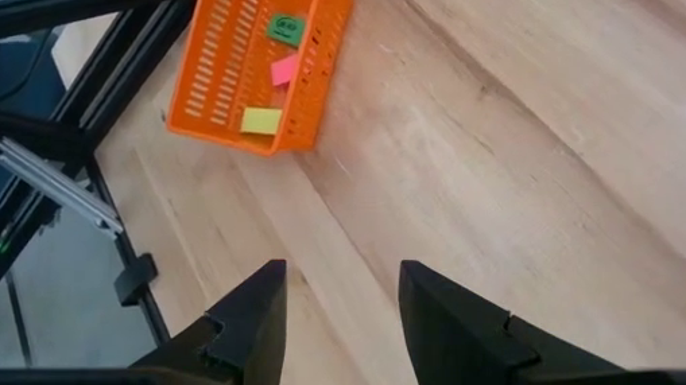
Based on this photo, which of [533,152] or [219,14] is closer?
[533,152]

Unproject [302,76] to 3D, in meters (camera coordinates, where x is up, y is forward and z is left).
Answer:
(0.077, 0.289, 0.027)

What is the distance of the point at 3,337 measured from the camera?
2.110 metres

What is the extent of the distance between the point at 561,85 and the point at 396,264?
14.3 cm

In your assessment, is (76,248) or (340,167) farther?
(76,248)

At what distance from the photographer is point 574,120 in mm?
253

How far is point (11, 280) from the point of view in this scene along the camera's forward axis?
7.059ft

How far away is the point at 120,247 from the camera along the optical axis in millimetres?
430

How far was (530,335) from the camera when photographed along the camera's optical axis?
70 millimetres

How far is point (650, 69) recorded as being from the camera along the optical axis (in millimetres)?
239

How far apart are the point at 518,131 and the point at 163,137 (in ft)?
1.045

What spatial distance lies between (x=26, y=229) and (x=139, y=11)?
1.013 feet

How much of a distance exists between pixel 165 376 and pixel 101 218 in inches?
18.06

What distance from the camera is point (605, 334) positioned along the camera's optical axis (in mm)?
233

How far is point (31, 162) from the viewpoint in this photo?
40.2cm

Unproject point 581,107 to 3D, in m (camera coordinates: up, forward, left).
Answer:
(0.047, 0.252, -0.130)

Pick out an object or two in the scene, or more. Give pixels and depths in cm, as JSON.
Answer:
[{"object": "eraser bin", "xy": [263, 50], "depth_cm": 36.5}]

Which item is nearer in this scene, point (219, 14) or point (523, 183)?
point (523, 183)
